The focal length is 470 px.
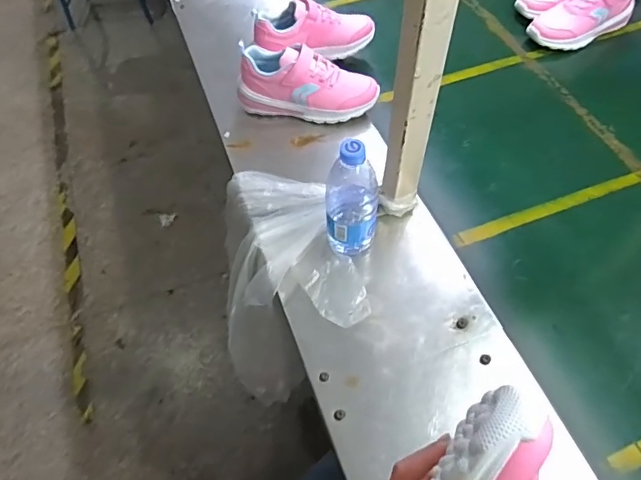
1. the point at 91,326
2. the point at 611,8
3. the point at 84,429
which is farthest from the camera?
the point at 91,326

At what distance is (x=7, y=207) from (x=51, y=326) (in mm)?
563

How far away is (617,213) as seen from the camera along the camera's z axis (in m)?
0.852

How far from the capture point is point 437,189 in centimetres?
86.3

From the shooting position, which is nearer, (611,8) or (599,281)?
(599,281)

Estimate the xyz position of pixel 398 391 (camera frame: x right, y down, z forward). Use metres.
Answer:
(0.102, 0.196, 0.612)

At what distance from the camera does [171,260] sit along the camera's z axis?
63.30 inches

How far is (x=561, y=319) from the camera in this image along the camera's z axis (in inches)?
26.88

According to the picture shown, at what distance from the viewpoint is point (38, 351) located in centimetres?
145.7

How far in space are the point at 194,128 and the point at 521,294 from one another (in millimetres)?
1599

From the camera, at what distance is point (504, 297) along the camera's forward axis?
73.8 cm

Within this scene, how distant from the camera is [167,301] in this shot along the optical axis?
5.043 ft

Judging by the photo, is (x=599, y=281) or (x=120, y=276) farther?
(x=120, y=276)

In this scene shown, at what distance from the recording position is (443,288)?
696 millimetres

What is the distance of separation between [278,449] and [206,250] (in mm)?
687

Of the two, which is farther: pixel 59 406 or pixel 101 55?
pixel 101 55

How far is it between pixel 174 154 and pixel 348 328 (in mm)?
1463

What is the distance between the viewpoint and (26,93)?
2.156 metres

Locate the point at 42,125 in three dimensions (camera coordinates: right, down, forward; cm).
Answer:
(-119.3, -49.3, 202.5)

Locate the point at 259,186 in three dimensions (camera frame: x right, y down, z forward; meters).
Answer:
(-0.103, -0.090, 0.793)

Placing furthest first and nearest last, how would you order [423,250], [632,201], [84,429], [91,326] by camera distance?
[91,326], [84,429], [632,201], [423,250]

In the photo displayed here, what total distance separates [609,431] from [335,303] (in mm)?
398

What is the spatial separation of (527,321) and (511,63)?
61.6cm
